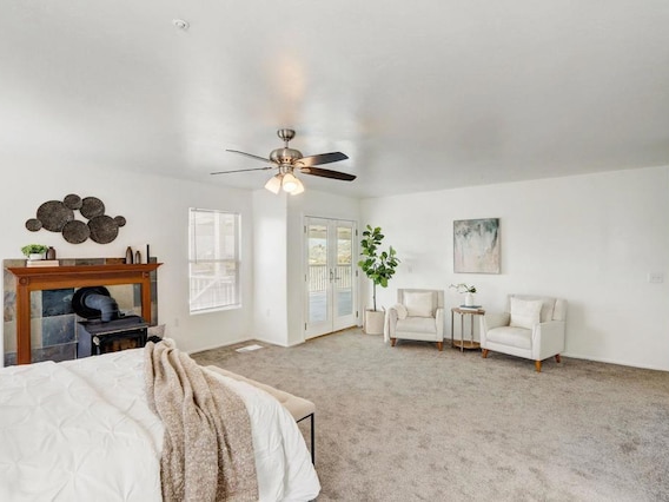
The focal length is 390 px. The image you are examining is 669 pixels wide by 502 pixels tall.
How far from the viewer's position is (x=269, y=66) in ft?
7.06

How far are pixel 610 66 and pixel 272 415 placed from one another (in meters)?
2.69

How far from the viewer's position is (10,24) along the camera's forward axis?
1.71 m

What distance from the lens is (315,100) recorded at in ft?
8.62

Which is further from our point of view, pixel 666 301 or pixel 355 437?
pixel 666 301

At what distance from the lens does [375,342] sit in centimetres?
619

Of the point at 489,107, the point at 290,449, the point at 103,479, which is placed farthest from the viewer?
the point at 489,107

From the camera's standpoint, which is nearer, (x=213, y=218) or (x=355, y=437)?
(x=355, y=437)

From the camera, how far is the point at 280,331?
6016mm

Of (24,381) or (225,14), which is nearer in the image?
(225,14)

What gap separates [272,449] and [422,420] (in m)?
1.72

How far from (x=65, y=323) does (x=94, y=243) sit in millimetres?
964

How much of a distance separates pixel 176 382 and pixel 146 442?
484 mm

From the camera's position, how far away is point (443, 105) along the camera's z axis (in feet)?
9.10

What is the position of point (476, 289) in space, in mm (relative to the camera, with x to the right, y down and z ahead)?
(2197, 594, 6106)

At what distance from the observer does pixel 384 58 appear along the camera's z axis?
2.08 meters

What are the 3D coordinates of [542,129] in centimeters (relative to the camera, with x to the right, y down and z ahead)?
(174, -102, 332)

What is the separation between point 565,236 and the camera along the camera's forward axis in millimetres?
5381

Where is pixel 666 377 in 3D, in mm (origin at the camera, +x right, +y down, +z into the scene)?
(3737, 1429, 4508)

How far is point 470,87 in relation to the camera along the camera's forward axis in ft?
8.13

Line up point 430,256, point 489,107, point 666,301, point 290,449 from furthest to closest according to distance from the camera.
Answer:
point 430,256
point 666,301
point 489,107
point 290,449

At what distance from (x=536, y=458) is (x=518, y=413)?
0.81m

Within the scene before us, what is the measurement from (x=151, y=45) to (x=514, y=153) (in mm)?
3579
